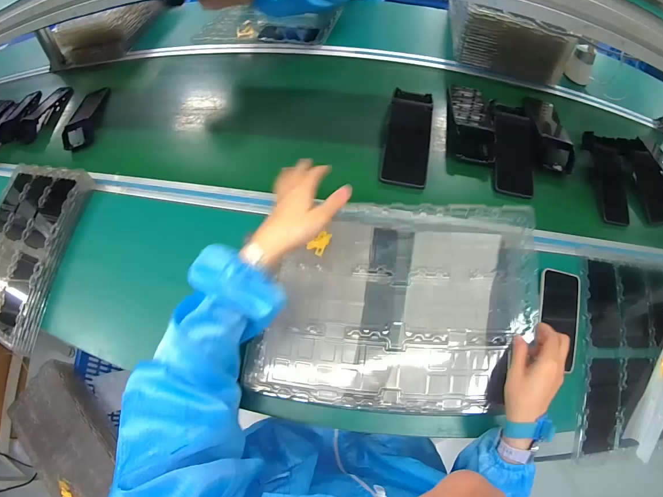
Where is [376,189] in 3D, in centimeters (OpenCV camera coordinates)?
(7.5, -9.8, 58.1)

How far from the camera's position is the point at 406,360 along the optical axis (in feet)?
1.381

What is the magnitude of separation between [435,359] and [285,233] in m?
0.242

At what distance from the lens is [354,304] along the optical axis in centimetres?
46.6

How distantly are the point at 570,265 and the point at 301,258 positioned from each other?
446mm

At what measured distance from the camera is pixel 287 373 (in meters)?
0.431

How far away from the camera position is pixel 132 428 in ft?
0.875

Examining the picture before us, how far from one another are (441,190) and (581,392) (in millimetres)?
419

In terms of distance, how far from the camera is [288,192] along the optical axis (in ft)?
1.370

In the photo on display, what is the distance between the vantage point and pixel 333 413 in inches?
21.48

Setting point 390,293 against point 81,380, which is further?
point 81,380

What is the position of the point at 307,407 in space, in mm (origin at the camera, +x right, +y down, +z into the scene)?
(-39, 266, 544)

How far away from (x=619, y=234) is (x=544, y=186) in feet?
0.627

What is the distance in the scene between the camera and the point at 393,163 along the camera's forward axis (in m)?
0.591

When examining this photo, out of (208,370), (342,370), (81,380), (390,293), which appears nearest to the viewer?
(208,370)

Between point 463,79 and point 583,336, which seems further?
point 463,79

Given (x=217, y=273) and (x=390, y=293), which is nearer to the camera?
(x=217, y=273)

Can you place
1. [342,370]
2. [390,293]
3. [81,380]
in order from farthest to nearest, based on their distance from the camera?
[81,380] > [390,293] > [342,370]

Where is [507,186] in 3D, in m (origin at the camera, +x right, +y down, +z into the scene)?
(0.314, -0.106, 0.566)

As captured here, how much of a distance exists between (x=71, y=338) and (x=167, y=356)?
0.893 feet

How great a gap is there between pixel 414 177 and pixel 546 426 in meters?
0.435

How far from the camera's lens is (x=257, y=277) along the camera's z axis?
1.198ft

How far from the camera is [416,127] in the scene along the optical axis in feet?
1.966
